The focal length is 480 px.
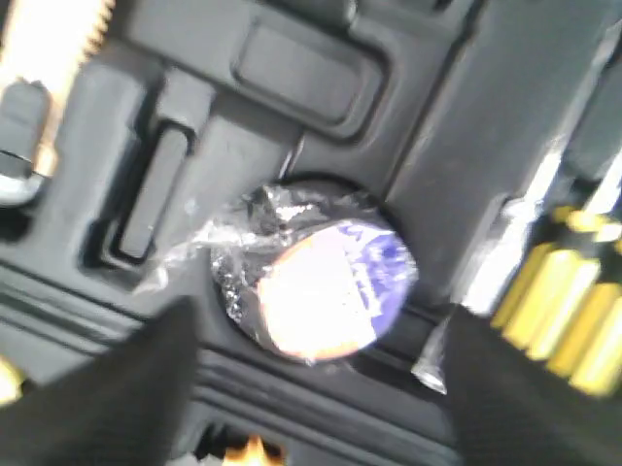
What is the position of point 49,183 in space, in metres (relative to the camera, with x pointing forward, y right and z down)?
(0.154, -0.083, -0.009)

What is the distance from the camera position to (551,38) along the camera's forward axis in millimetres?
155

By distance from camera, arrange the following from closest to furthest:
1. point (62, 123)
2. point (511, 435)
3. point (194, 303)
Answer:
point (511, 435) < point (194, 303) < point (62, 123)

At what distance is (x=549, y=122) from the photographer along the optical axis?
0.519 ft

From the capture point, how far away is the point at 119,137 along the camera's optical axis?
0.495ft

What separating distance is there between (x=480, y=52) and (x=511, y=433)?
0.386ft

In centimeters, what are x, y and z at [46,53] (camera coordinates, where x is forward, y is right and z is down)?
(15.1, -8.2, -4.9)

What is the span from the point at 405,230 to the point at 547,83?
0.066m

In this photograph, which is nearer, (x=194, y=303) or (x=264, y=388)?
(x=194, y=303)

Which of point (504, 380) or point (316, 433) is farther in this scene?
point (316, 433)

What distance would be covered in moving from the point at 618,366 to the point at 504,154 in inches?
3.13

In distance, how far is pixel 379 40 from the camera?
6.08 inches

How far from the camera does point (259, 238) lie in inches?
6.02

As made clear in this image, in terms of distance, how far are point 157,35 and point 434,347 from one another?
0.137m

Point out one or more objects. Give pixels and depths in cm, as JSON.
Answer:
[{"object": "blue-white tape roll", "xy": [321, 282], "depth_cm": 15.1}]

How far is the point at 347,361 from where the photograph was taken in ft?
0.531

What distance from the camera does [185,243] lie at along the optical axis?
0.161m

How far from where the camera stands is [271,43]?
0.156 m
